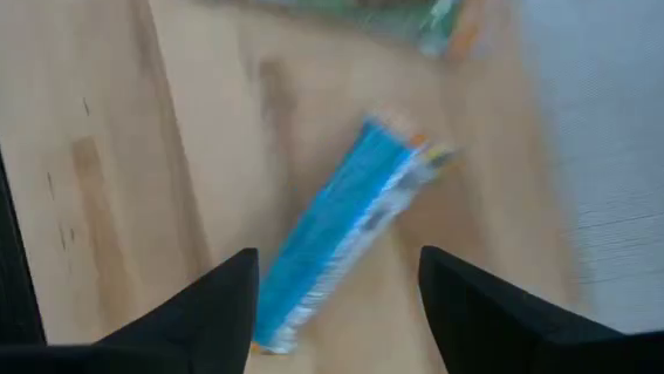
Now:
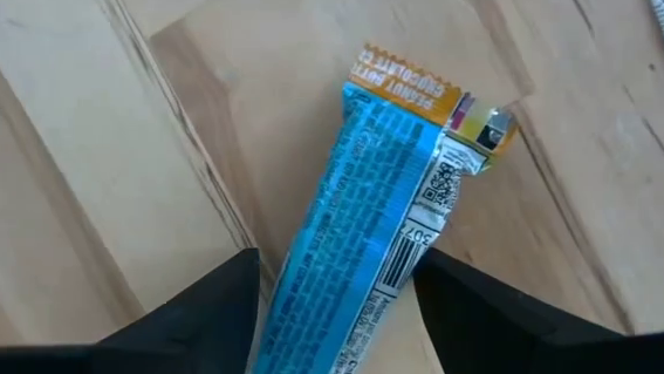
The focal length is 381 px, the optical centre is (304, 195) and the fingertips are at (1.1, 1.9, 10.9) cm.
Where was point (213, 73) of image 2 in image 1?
[292, 88]
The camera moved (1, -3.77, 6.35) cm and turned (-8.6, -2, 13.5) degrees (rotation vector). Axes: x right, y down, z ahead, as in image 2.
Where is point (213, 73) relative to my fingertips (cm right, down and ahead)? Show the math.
In image 1: (292, 88)
Lens distortion: small
Without the rotation = (292, 88) rotated by (8.6, 2, -13.5) degrees = (272, 28)
Shift in x = 272 − 213 = 59 px
Pixels from centre = 272 − 304 = -32 px
Depth = (focal length × move right − pixels from centre × move ahead) / shift = (381 × 1 − (-32) × 6.35) / 59 = (381 − (-203.2)) / 59 = 584.2 / 59 = 9.9 cm
Right of the camera = (x − centre x) × depth / focal length = (213 − 304) × 9.9 / 381 = -2.4 cm
Down from the camera = (y − centre y) × depth / focal length = (73 − 195) × 9.9 / 381 = -3.2 cm
From the fingertips = (right, down, depth) − fingertips = (-2.4, -3.2, 9.9) − (1.1, 1.9, 10.9) = (-3.5, -5.1, -1.0) cm
Between the fingers? no
